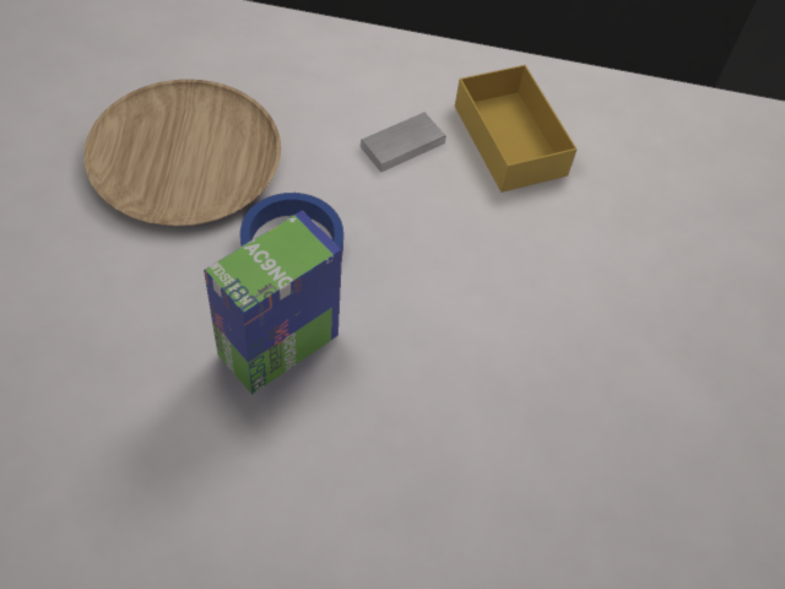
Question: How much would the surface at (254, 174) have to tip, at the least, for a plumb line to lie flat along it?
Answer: 73 deg.

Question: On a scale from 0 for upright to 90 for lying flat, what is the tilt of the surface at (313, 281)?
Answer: 0 deg.

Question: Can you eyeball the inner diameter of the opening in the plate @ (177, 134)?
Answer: 18 cm.

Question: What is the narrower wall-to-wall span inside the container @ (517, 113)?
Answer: 7 cm.

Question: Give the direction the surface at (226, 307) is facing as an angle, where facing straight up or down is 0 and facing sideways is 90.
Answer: 90 deg.

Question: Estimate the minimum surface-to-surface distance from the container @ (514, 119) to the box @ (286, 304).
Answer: 23 cm.

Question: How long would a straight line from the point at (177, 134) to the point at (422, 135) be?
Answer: 24 cm.

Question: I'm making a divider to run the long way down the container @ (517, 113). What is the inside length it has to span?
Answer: 12 cm.

